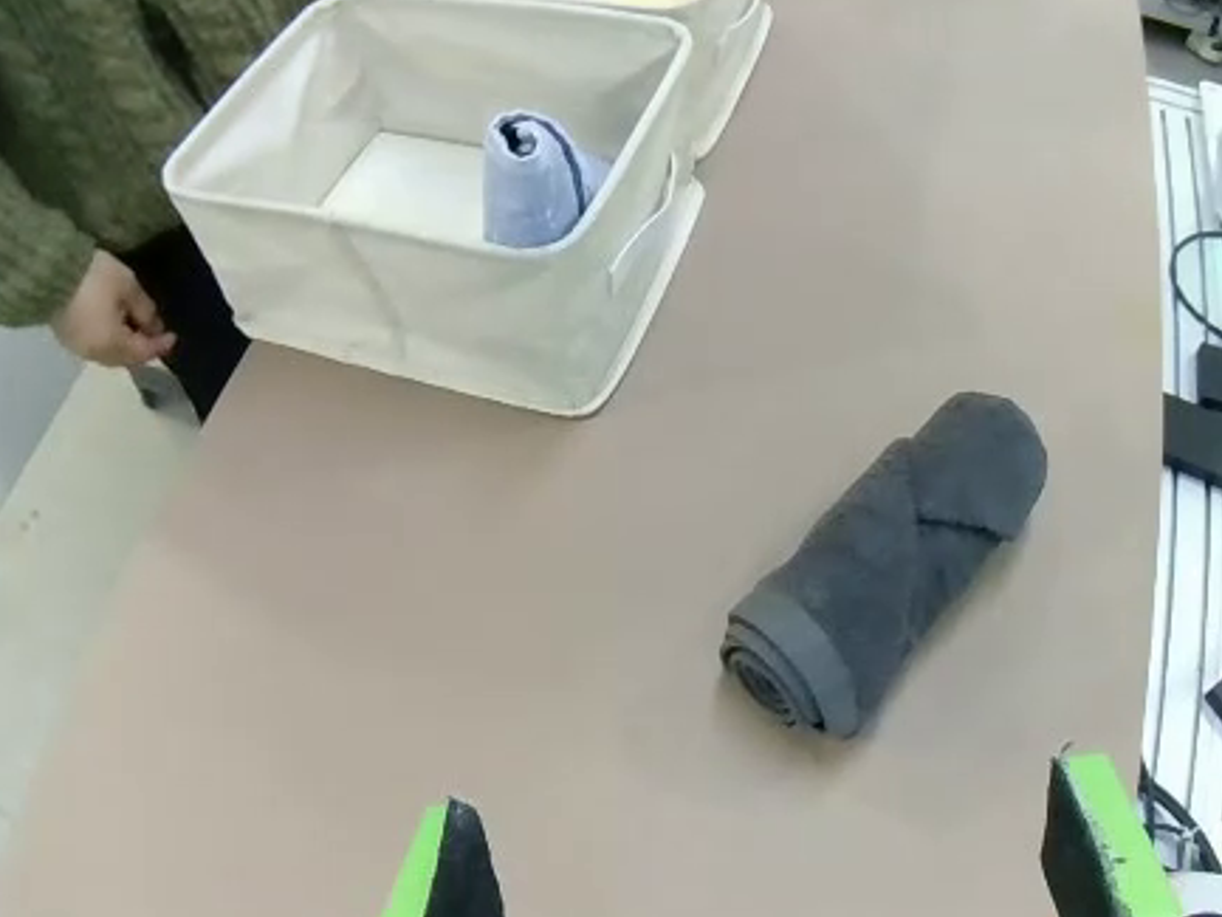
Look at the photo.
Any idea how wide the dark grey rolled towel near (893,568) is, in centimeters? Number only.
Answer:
8
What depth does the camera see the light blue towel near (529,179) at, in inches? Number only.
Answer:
18
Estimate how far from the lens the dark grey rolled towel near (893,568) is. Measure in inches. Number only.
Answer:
19
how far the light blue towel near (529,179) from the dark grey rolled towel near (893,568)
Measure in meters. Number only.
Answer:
0.25
